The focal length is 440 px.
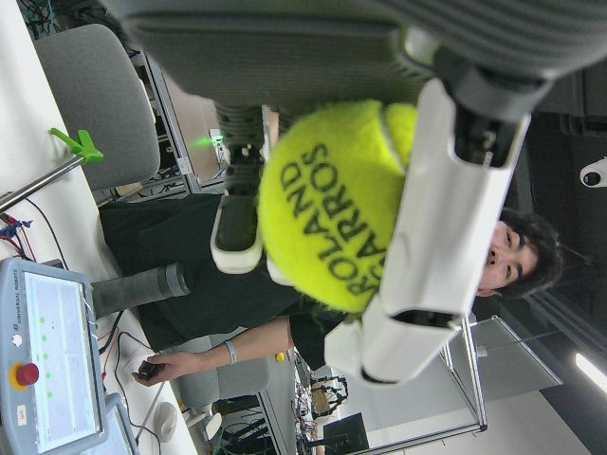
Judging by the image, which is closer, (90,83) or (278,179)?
(278,179)

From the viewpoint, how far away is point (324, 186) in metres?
0.097

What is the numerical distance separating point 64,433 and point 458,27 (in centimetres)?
78.8

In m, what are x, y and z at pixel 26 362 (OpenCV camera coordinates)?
(-0.391, 0.192, 0.613)

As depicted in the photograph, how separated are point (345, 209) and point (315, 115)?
2.2cm

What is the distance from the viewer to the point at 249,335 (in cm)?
116.4

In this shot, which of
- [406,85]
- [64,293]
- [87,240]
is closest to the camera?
[406,85]

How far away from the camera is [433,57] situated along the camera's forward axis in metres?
0.069

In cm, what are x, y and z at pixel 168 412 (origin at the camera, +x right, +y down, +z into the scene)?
(-34.7, 47.6, 111.3)

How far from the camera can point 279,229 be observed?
10.5 cm

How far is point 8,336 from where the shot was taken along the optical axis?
59.0 cm

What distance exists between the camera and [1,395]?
566 mm

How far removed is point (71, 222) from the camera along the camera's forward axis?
933 millimetres

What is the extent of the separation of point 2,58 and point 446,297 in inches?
40.10

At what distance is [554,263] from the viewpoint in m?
1.038

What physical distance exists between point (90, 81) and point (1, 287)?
674mm

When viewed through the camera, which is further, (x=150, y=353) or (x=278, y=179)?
(x=150, y=353)

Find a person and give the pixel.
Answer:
(237, 279)
